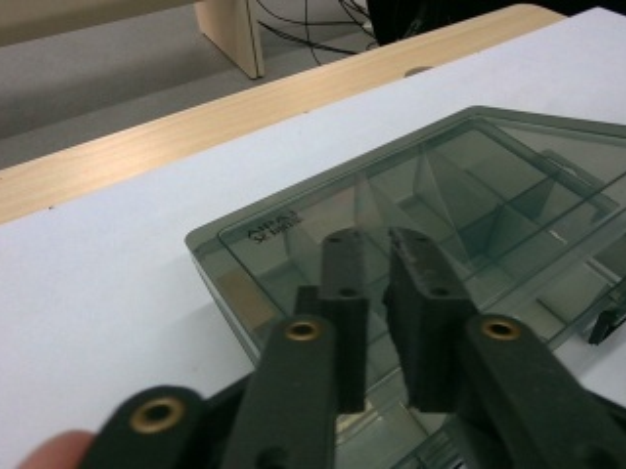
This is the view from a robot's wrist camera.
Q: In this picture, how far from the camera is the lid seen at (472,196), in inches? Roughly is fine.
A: Roughly 9 in.
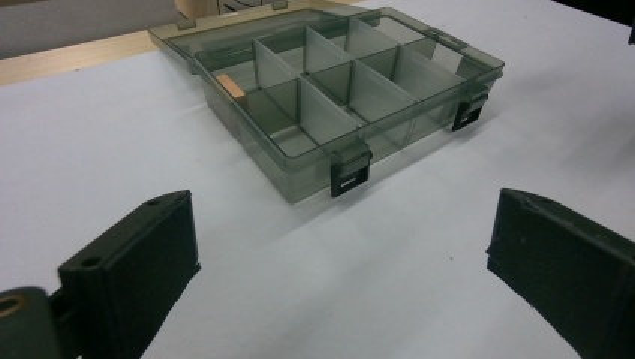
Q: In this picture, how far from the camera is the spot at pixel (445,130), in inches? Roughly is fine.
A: Roughly 10 in.
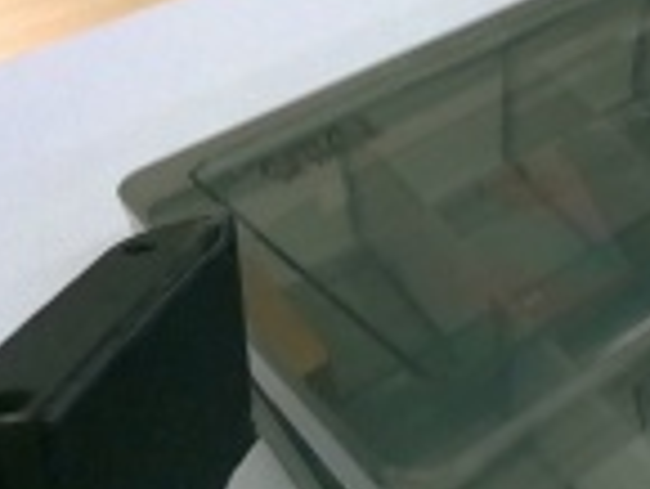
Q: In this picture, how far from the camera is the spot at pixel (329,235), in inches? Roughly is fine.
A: Roughly 8 in.
